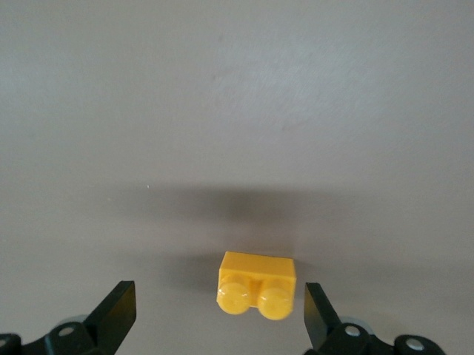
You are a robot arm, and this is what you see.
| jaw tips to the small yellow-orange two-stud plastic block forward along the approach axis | 6 centimetres |
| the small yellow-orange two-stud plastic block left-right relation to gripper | right |
